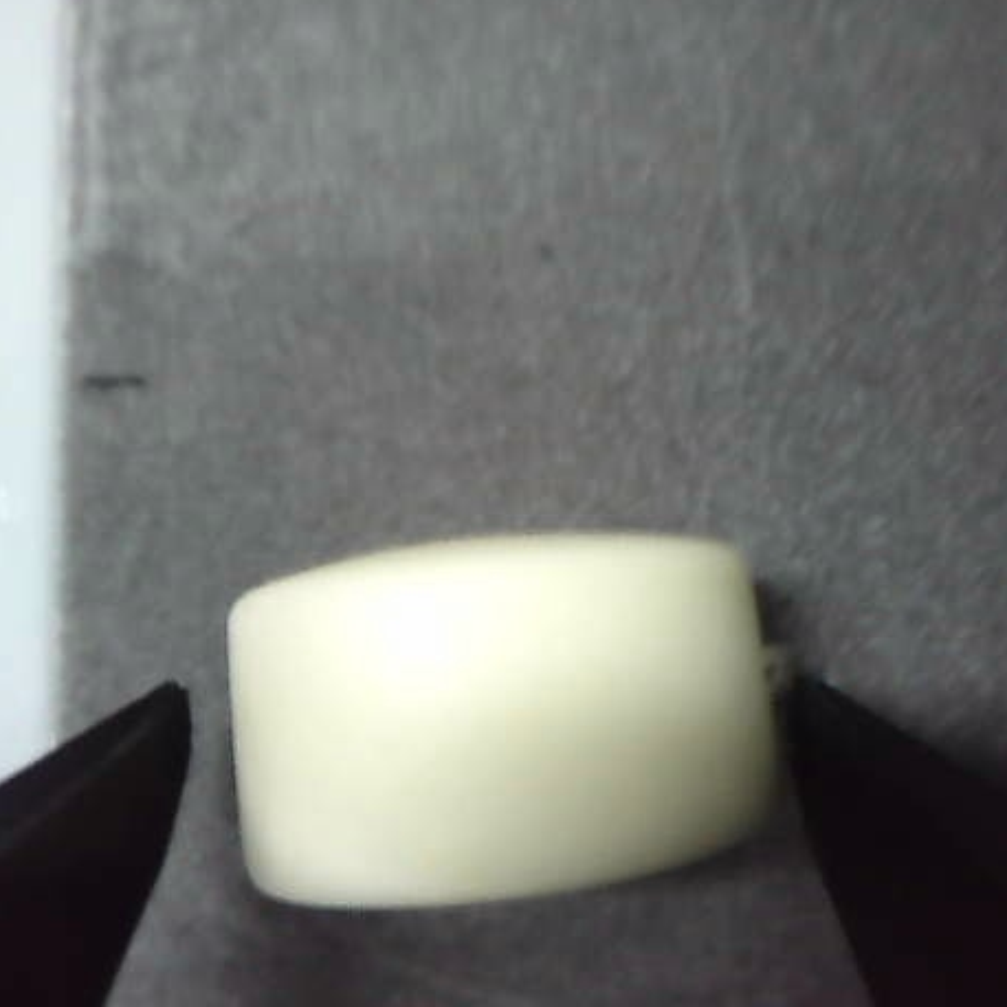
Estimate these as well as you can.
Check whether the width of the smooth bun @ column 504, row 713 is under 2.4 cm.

No.

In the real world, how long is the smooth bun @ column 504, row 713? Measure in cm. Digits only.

6.0

